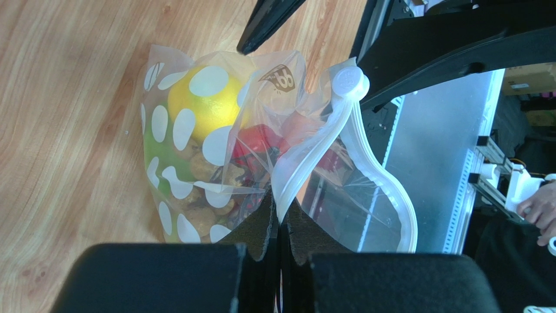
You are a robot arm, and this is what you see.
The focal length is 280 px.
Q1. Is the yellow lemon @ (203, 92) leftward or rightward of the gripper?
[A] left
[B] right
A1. A

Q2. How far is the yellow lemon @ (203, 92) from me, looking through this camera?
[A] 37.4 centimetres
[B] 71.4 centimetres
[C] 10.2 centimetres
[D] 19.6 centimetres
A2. D

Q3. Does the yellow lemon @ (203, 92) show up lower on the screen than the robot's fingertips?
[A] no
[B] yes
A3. A

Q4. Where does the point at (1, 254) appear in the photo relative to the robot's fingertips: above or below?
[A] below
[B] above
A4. A

